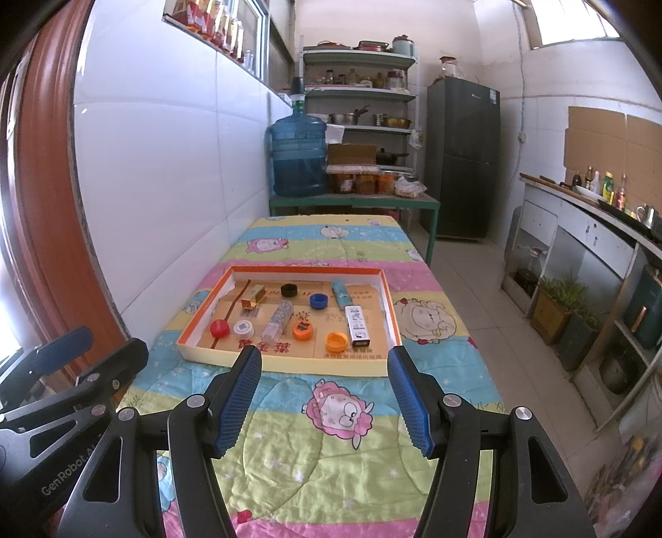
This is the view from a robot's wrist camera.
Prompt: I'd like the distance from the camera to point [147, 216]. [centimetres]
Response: I'd estimate 33.0 cm.

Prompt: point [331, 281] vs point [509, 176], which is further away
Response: The farther one is point [509, 176].

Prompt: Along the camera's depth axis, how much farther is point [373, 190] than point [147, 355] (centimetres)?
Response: It's 104.9 cm farther away.

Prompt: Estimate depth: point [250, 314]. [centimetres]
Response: That's 40.0 cm.

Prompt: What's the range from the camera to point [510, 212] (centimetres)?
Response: Roughly 177.6 cm.

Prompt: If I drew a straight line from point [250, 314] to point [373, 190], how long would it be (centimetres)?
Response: That's roughly 98.3 cm.

